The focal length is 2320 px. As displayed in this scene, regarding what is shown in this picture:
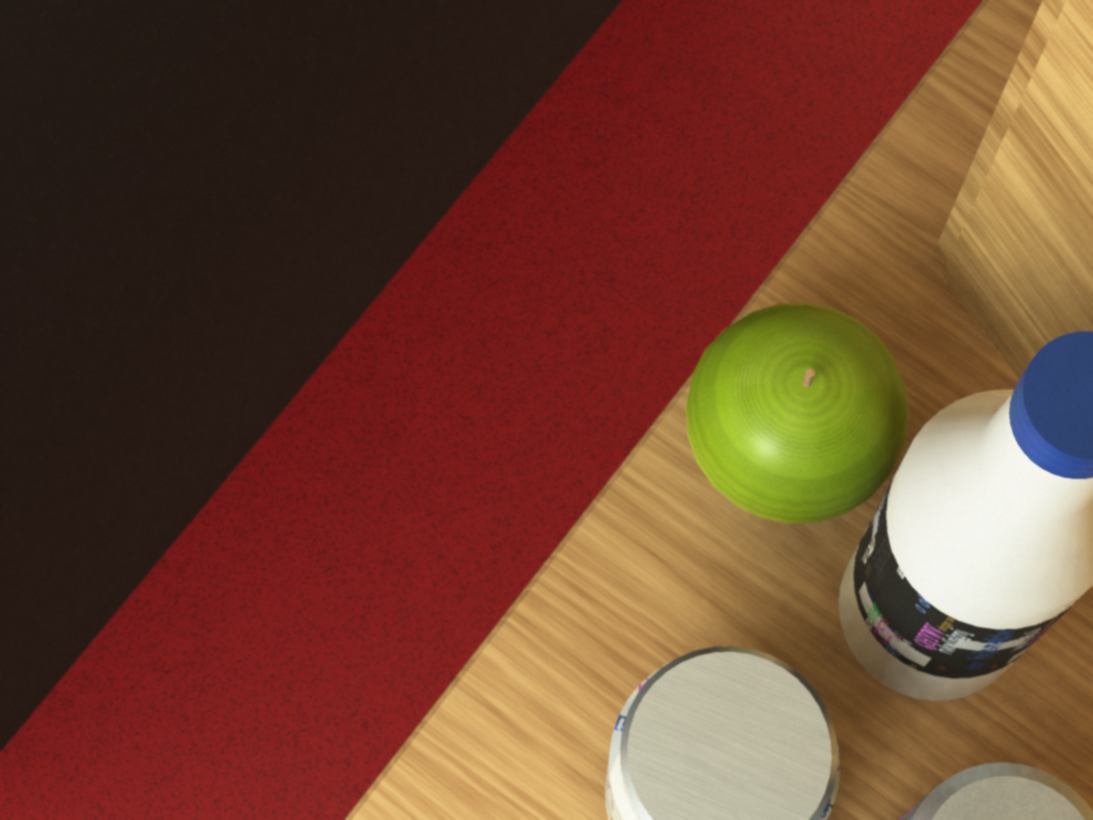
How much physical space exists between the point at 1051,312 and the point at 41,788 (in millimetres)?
1073

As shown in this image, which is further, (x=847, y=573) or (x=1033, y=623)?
(x=847, y=573)

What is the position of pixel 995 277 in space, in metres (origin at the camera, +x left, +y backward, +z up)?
(-0.141, -0.729, 0.042)

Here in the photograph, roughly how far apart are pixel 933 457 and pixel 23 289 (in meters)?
0.681

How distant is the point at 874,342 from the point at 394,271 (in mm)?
1019

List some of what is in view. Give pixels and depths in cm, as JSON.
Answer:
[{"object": "bottle", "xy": [979, 533], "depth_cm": 57.8}]

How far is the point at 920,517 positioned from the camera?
597 mm

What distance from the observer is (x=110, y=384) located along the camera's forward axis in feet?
4.439

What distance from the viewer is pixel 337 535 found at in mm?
1655

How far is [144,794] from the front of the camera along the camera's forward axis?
1603 mm

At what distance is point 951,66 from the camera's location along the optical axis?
0.793 m

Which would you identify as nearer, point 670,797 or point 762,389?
point 670,797

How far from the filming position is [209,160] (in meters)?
1.270

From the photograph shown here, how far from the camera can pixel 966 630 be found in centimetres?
62.8

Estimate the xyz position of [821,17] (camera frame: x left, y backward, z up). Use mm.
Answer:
(-209, -1768, 298)

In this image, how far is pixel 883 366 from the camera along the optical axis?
706mm

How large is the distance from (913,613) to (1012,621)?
0.123 feet

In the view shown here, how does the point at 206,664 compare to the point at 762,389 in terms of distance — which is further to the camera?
the point at 206,664
